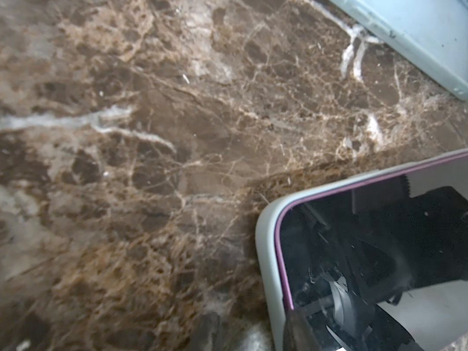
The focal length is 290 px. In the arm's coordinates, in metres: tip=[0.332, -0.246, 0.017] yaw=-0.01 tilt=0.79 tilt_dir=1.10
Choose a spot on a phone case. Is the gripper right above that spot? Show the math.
Phone case: at (266, 254)
Spot straight below the gripper: (236, 323)
Offset right in the picture ≈ 0.007 m
Offset up in the picture ≈ 0.023 m
Picture right, in the arm's axes = (cos(yaw), sin(yaw)) = (cos(-0.01), sin(-0.01)) = (1.000, -0.010)
Picture up, in the arm's axes = (-sin(yaw), cos(yaw)) = (0.010, 1.000)
Move = offset right * picture right + offset up * picture up = 0.007 * (1.000, -0.010) + 0.023 * (0.010, 1.000) = (0.007, 0.023) m
Target = tip + move = (0.332, -0.246) + (0.007, 0.023) = (0.339, -0.223) m
Length of the move = sqrt(0.007^2 + 0.023^2) = 0.024 m
Lined up (within 0.02 m)? 0.024 >= 0.02, so no
